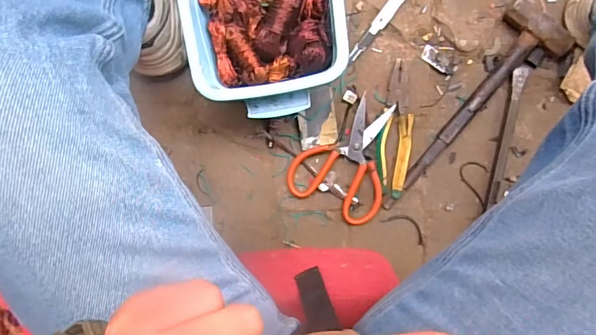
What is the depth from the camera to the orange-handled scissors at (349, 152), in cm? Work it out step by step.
Edges: (397, 105), (342, 213)
True size across the view ≈ 18.4 cm
Size in the image = √((397 - 342)² + (213 - 105)²) = 121 px
Focal length ≈ 460 px
Depth = focal length · true size / size in the image = 460 · 18.4 / 121 = 70.0 cm
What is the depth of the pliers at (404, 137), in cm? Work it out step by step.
Edges: (400, 58), (390, 198)
True size across the view ≈ 20.9 cm
Size in the image = √((400 - 390)² + (198 - 58)²) = 140 px
Depth = focal length · true size / size in the image = 460 · 20.9 / 140 = 68.7 cm
